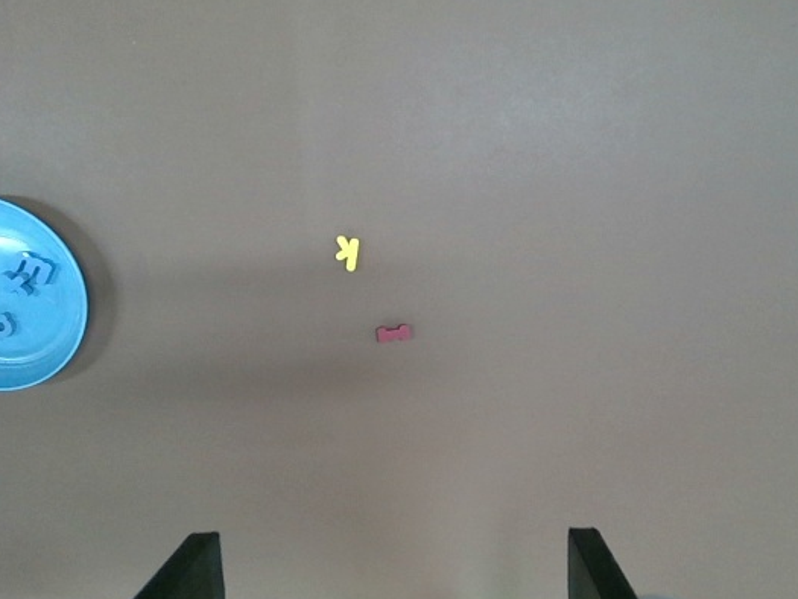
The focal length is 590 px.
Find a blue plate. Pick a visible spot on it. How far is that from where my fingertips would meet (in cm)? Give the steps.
Where the fingertips would meet: at (394, 540), depth: about 16.4 cm
Blue plate: at (15, 301), depth: about 59.7 cm
Forward = object depth - fingertip depth = 59.7 - 16.4 = 43.3 cm
Right of the fingertips: about -41.7 cm
Down from the fingertips: about -8.5 cm
Straight-line distance = sqrt(forward^2 + right^2 + down^2) = sqrt(43.3^2 + (-41.7)^2 + (-8.5)^2) = 60.7 cm
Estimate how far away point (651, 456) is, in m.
0.671
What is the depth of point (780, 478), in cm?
68.3
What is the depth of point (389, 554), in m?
0.694
